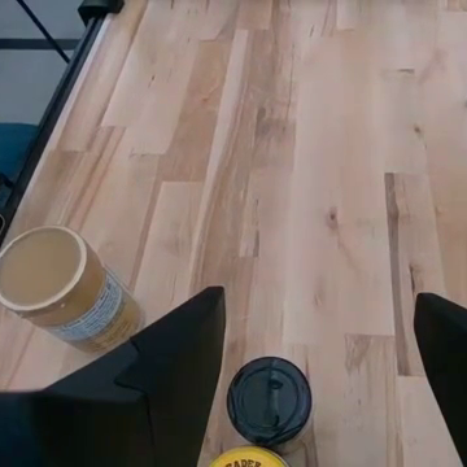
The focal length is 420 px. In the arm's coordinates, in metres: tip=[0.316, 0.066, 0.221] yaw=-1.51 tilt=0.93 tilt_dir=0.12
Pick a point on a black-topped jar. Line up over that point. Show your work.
Black-topped jar: pixel (269, 395)
Where the gripper would land: (320, 431)
Offset right in the picture ≈ -0.027 m
Offset up in the picture ≈ 0.004 m
Picture right, in the arm's axes = (cos(yaw), sin(yaw)) = (cos(-1.51), sin(-1.51)) = (0.061, -0.998)
Picture up, in the arm's axes = (-sin(yaw), cos(yaw)) = (0.998, 0.061)
Move = offset right × picture right + offset up × picture up = -0.027 × (0.061, -0.998) + 0.004 × (0.998, 0.061) = (0.002, 0.027) m
Goal = tip + move = (0.316, 0.066) + (0.002, 0.027) = (0.318, 0.093) m
Length of the move = √(0.002² + 0.027²) = 0.027 m
Lined up to begin with (within 0.02 m)? 0.027 ≥ 0.02, so no
